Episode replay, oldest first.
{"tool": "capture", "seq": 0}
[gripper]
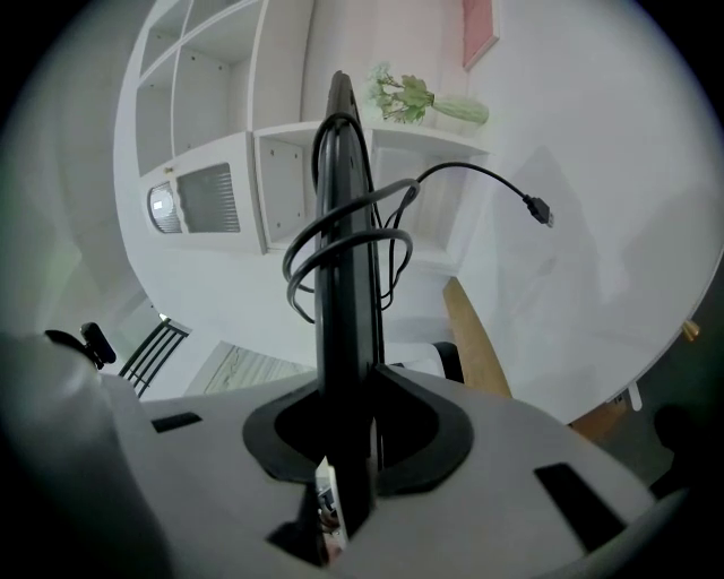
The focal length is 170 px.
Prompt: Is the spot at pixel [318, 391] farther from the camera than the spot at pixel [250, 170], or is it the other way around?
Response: The spot at pixel [250, 170].

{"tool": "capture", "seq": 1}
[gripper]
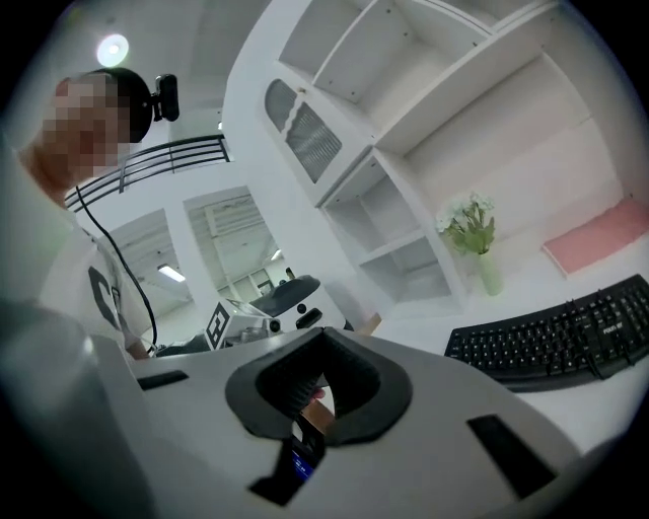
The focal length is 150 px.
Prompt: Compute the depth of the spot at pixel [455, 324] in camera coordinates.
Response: 31 cm.

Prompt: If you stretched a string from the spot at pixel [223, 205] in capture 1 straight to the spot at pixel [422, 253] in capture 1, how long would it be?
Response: 236 cm.

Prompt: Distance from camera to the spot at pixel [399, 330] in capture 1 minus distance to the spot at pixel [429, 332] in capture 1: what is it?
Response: 10 cm.

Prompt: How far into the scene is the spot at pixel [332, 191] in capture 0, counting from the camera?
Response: 8 cm.

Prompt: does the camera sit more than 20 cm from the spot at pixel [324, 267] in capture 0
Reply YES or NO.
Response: NO.

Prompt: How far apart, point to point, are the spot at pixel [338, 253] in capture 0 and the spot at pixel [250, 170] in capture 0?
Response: 41 cm.

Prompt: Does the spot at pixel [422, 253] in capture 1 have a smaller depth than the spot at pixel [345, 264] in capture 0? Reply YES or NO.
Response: NO.

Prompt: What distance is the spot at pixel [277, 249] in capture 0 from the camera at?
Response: 45 cm.

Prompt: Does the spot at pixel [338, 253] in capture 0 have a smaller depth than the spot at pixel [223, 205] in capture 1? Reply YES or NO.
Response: YES.

